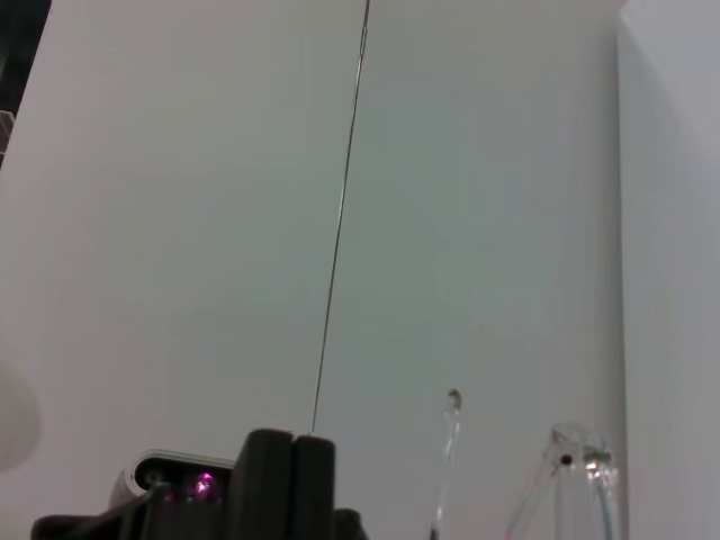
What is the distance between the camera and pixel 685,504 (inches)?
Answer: 23.7 inches
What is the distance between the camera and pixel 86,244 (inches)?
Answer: 24.7 inches
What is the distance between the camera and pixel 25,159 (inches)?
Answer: 25.1 inches
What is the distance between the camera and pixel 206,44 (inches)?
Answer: 27.8 inches
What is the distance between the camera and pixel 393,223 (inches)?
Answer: 27.5 inches
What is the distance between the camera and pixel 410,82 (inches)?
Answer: 29.4 inches
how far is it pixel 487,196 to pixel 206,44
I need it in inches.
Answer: 13.1 inches
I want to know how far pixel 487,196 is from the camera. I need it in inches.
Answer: 28.7 inches
